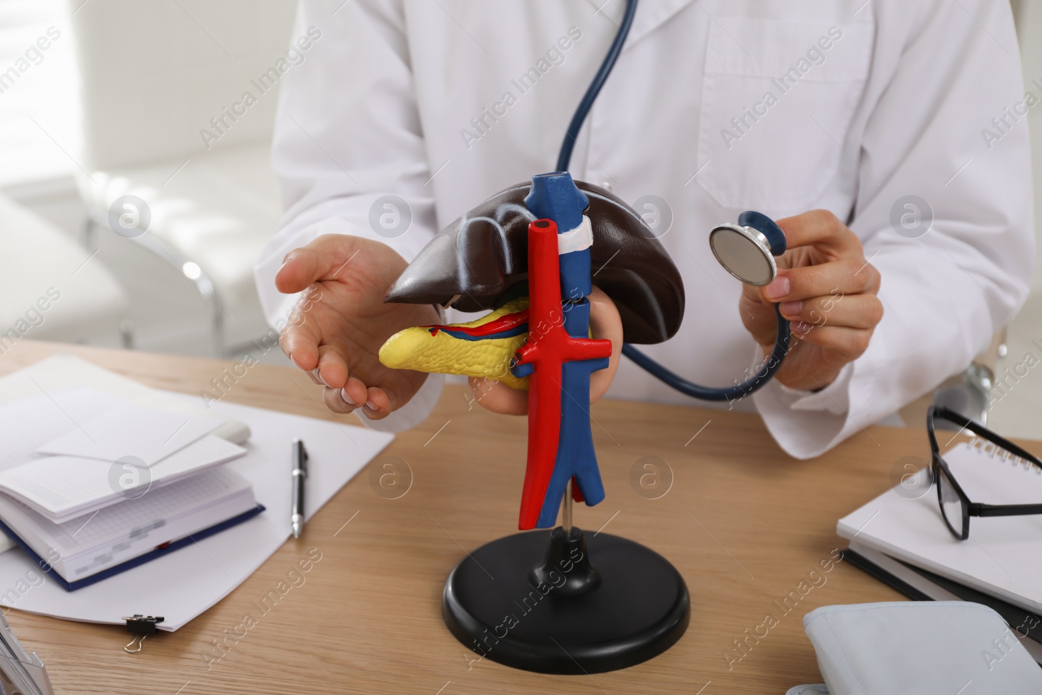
Work out how far the silver pen is from the camera's viewpoint.
A: 1.661 meters
B: 0.911 meters
Answer: B
Estimate depth: the red artery model.
A: 0.717 meters
B: 0.071 meters
C: 0.153 meters
D: 0.331 meters
Answer: A
The point at (908,259) and the black round stand base located at (565,601): distance?
A: 2.942 meters
B: 0.470 meters
C: 0.866 meters
D: 1.597 meters
Answer: B
